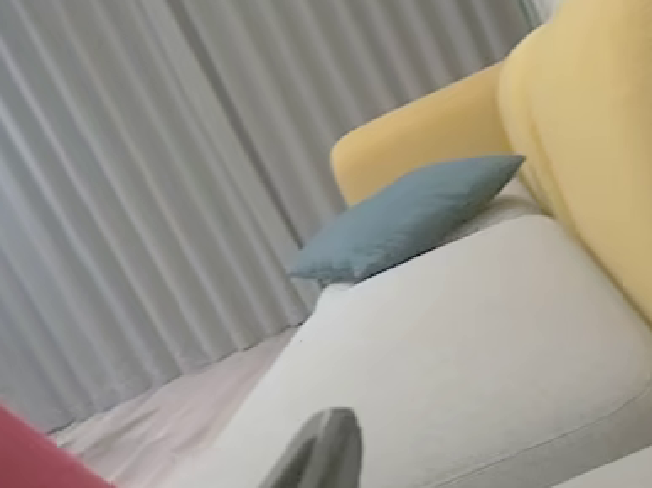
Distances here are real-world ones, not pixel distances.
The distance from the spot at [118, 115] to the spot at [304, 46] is 0.87 m.
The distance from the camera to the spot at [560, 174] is 1.40 m.
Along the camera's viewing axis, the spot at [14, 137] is 4.11 m out.
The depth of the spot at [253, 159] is 3.97 m.
